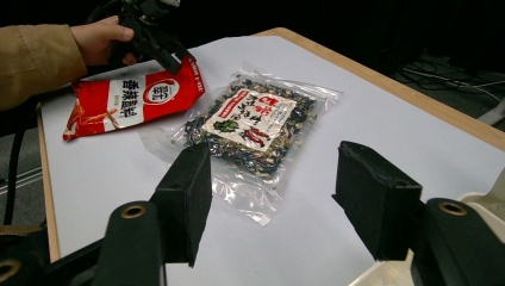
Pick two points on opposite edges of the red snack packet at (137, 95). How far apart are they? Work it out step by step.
Actual size ≈ 20.4 cm
Opposite edges: (73, 111), (201, 81)
Size in pixels = √((201 - 73)² + (111 - 81)²) = 131 px
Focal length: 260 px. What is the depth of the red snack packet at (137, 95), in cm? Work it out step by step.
Distance = focal length × actual size / size in pixels = 260 × 20.4 / 131 = 40.5 cm
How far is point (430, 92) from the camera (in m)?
1.593
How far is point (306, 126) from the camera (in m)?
0.367
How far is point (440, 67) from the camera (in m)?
1.797
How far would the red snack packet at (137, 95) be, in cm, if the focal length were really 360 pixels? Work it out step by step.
Distance = focal length × actual size / size in pixels = 360 × 20.4 / 131 = 56.1 cm
